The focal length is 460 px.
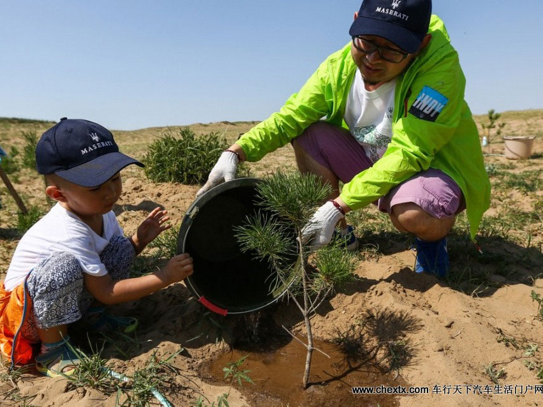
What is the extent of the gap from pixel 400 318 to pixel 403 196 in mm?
593

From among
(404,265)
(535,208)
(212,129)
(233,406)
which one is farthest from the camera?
(212,129)

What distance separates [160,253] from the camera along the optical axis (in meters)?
2.88

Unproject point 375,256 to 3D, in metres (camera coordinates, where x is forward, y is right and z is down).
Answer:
(2.80, 0.64, 0.33)

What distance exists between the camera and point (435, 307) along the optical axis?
2.21 metres

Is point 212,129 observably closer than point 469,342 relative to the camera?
No

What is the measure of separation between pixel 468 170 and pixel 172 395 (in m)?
1.79

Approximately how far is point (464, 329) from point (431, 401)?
0.42 meters

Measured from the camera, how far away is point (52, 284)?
1789mm

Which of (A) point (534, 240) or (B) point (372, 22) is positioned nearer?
(B) point (372, 22)

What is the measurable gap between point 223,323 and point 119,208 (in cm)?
188

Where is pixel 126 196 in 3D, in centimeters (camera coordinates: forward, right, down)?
(391, -124, -6)

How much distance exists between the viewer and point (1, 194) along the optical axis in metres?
4.46

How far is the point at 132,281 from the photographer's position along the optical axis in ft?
6.39

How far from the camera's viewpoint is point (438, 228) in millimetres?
2321

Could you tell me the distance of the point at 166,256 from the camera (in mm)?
2863

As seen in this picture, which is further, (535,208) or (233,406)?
(535,208)

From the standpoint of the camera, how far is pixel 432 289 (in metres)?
2.32

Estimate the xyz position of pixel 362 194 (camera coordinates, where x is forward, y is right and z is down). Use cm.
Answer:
(222, 44, -5)

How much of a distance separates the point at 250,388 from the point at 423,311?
880 millimetres

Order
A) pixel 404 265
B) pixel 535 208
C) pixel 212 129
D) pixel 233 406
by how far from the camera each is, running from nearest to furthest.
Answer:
pixel 233 406, pixel 404 265, pixel 535 208, pixel 212 129

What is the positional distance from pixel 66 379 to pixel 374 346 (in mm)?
1317

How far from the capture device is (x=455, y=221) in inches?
132
